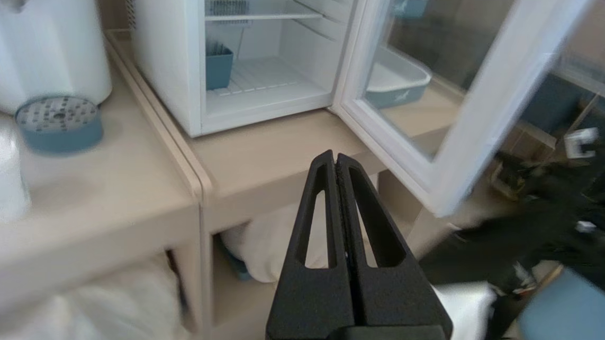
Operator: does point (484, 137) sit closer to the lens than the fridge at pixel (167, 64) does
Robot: yep
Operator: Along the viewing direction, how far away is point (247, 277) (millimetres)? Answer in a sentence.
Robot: In camera coordinates, point (247, 277) has a depth of 987 mm.
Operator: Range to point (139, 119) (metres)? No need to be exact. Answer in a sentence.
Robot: Point (139, 119) sits 0.67 m from the camera.
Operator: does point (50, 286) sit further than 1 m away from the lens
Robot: nope
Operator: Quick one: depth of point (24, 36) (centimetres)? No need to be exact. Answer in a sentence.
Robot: The estimated depth of point (24, 36) from the camera is 54 cm.
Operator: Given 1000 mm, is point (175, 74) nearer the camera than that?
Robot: yep
